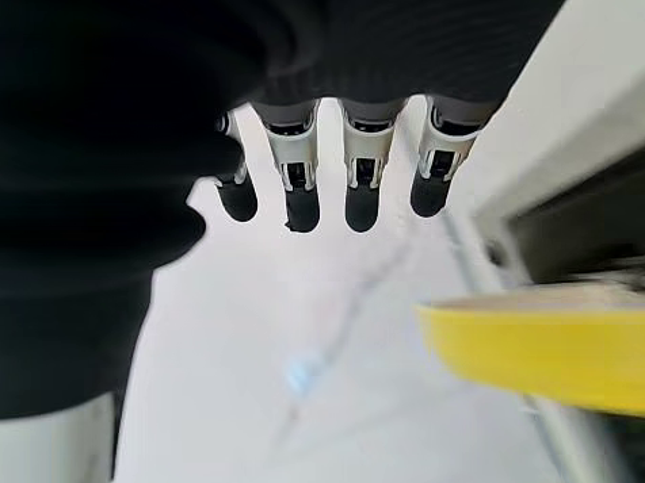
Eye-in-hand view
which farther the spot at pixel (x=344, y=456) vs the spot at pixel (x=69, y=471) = The spot at pixel (x=344, y=456)
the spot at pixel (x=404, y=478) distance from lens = 514 millimetres
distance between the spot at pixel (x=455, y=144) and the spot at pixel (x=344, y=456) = 494 millimetres
